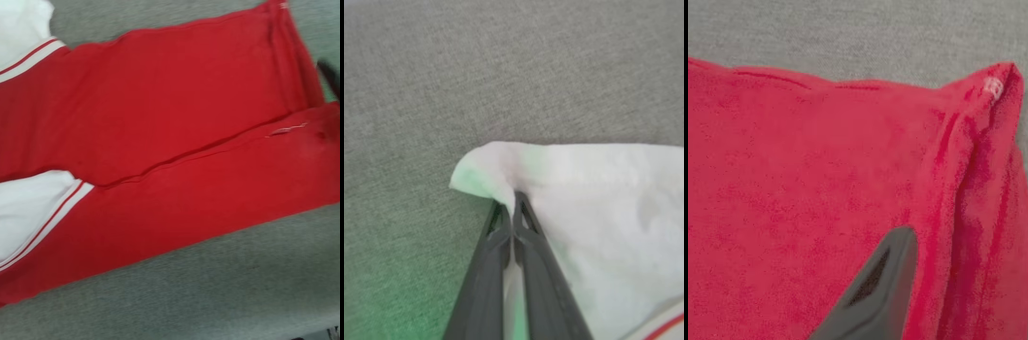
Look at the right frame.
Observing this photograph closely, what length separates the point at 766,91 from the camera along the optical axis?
22.0 cm

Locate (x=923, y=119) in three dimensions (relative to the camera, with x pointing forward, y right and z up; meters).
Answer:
(0.185, 0.025, 0.019)

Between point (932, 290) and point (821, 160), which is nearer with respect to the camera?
point (932, 290)

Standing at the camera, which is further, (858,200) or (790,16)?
(790,16)

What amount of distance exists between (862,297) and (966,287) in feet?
0.214

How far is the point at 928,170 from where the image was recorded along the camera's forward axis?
0.170 meters

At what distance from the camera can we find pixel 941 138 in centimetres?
17.3

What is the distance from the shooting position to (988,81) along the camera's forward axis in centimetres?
17.7

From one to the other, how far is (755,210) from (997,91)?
0.098 metres

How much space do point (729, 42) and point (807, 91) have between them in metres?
0.065

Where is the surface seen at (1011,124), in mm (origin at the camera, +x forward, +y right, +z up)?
(170, 55, 17)

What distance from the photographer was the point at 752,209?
0.627 feet

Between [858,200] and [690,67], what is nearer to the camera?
[858,200]

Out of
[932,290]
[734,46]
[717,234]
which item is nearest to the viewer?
[932,290]

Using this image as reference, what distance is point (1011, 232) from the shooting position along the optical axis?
0.153 meters

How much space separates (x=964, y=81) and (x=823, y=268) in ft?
0.289

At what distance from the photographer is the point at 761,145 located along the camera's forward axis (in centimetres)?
20.6

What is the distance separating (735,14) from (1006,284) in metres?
0.198

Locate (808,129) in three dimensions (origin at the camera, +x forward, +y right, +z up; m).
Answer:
(0.203, -0.018, 0.016)

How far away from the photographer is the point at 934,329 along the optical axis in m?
0.140

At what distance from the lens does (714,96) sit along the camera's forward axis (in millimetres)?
225

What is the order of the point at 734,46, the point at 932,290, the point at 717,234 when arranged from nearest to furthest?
the point at 932,290 → the point at 717,234 → the point at 734,46

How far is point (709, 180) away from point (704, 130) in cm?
2.4
